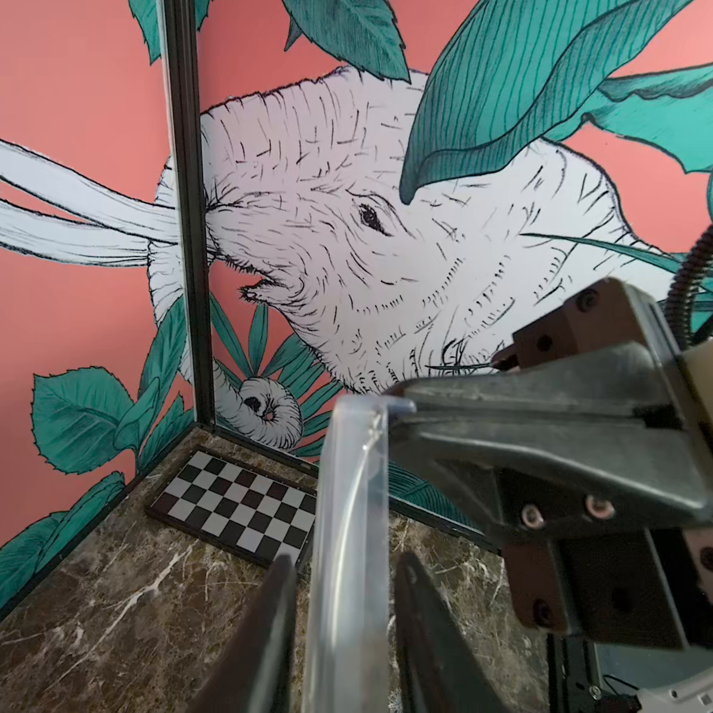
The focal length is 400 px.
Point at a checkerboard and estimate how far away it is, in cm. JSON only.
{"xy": [240, 508], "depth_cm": 67.6}
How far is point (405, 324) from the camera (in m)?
0.643
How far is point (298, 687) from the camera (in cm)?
43.3
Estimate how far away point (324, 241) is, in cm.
63.4
